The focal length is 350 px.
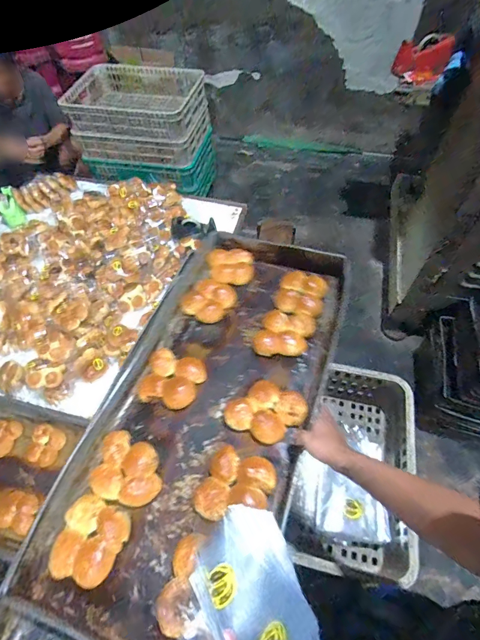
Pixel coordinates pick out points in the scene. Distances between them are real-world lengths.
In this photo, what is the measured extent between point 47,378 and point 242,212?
3.804 ft

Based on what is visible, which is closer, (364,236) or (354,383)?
(354,383)

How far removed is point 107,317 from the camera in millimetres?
1341

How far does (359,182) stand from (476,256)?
1015 millimetres

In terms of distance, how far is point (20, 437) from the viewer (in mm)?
1172

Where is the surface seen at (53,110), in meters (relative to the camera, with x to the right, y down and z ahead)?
(-0.986, -1.106, 1.860)

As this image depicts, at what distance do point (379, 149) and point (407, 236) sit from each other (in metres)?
1.010

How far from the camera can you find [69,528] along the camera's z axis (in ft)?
1.878

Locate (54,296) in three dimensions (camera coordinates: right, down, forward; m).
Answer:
(-0.715, -0.092, 1.362)

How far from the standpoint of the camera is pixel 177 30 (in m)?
2.134

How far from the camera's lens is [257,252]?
3.044 ft

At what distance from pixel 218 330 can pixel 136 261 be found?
2.617 ft

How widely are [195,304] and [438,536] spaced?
61.0 centimetres

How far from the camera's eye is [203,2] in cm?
202.0

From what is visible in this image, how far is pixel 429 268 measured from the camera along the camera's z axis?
1336mm

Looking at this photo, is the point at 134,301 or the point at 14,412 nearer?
the point at 14,412

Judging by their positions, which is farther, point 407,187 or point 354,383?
point 407,187

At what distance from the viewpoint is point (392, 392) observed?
0.850 meters

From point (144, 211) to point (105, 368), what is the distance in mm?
787

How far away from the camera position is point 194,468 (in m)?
0.641

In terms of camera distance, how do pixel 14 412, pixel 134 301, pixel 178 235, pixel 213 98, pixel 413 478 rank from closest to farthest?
1. pixel 413 478
2. pixel 14 412
3. pixel 134 301
4. pixel 178 235
5. pixel 213 98

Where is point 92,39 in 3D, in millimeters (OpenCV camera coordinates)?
(-871, -1649, 2076)

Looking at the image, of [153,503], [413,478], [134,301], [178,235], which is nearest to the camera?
[413,478]
